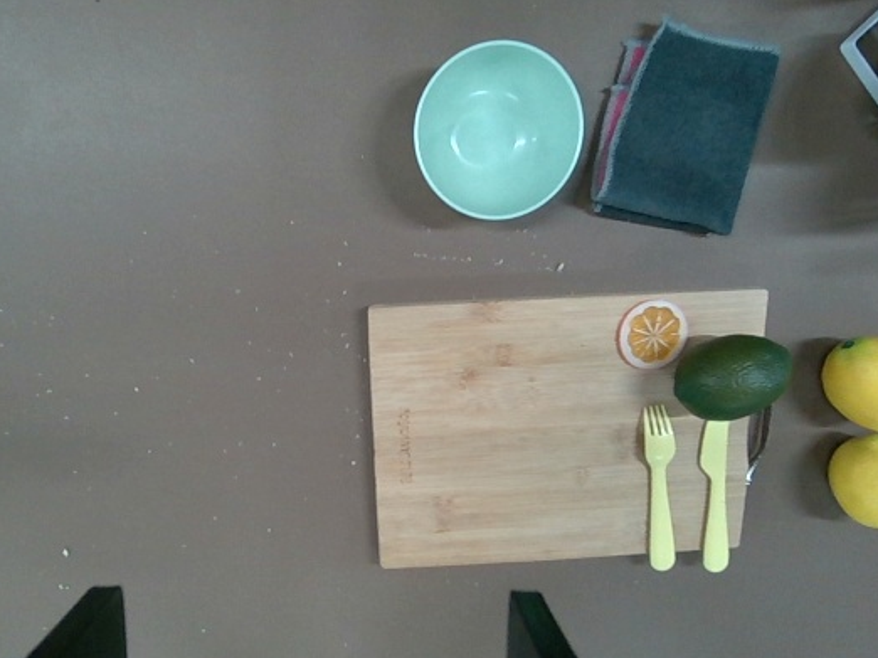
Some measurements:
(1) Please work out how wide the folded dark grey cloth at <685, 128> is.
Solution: 120 mm
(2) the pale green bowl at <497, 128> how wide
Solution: 121 mm
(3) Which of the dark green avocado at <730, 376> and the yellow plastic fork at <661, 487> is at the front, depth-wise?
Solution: the dark green avocado
